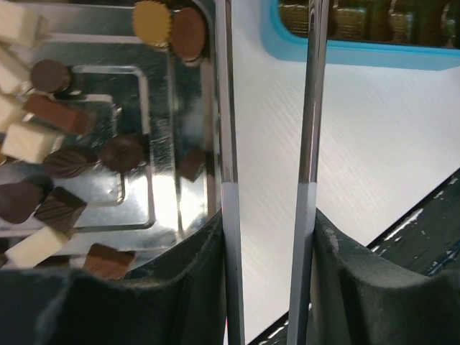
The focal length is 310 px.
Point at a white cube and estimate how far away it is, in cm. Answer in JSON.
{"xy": [30, 140], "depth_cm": 22.4}
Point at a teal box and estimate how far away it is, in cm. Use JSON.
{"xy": [284, 44], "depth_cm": 21.5}
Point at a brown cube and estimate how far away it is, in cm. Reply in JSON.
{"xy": [108, 261], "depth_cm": 24.8}
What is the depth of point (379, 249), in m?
0.30
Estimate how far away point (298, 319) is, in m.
0.11
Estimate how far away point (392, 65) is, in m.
0.26
